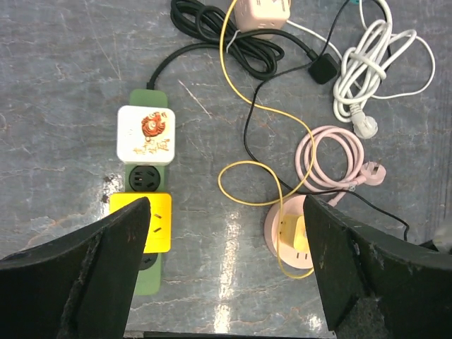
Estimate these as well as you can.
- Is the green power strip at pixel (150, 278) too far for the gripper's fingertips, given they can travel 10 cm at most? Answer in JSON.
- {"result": true}
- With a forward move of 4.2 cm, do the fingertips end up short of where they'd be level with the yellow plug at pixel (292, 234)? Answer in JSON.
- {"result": true}
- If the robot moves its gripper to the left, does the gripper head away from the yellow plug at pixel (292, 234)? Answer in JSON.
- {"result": true}
